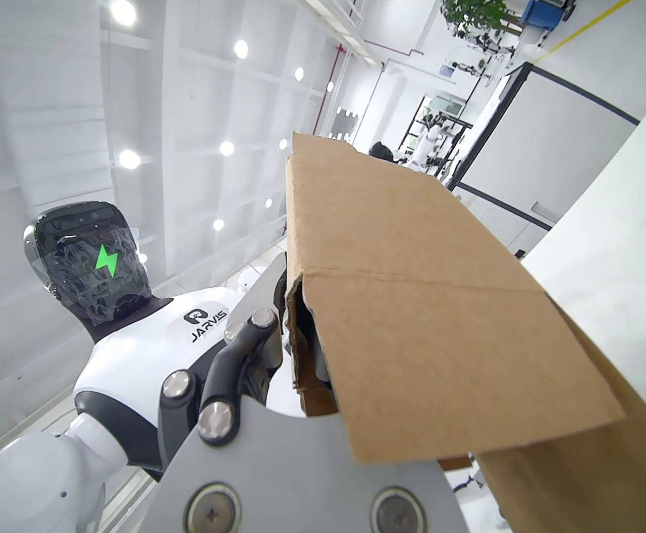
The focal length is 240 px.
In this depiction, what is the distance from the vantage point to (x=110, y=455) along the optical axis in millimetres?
293

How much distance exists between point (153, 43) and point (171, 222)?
2.523 meters

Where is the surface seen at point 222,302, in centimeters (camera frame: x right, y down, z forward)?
(-15.8, 7.2, 43.2)

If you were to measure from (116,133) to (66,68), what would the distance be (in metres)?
0.818

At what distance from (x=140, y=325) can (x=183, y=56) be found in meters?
4.317

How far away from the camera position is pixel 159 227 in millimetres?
4000

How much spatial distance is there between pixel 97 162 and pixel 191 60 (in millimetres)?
1920

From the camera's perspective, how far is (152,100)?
3.129 m

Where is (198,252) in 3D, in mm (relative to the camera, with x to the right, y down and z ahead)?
(-2316, -193, 4976)

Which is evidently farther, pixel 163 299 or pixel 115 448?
pixel 163 299

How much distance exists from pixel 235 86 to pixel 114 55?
1.847m

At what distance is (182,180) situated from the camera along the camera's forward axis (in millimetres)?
3995

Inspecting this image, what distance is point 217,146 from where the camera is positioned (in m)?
4.281

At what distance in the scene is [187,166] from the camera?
396.3cm

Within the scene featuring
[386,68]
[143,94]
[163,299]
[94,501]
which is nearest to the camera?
[94,501]

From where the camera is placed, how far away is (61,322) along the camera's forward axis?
3.394 meters

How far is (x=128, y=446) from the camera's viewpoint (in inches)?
11.72

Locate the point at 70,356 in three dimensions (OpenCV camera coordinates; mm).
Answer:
(-3795, 1486, 3676)

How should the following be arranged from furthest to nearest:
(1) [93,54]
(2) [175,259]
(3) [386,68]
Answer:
(3) [386,68] > (2) [175,259] > (1) [93,54]

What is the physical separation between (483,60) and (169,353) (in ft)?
27.428

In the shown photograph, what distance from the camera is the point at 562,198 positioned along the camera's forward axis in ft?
2.220

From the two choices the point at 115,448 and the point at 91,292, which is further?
the point at 91,292

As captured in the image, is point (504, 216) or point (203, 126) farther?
point (203, 126)
